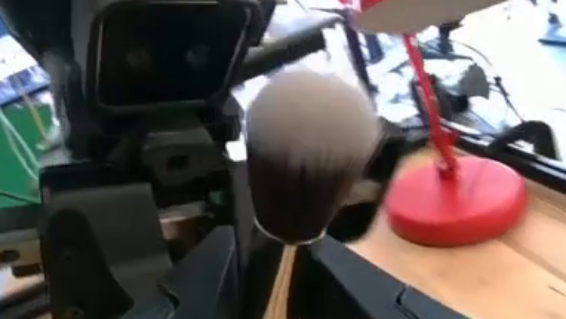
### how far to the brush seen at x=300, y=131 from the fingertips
5.0 cm.

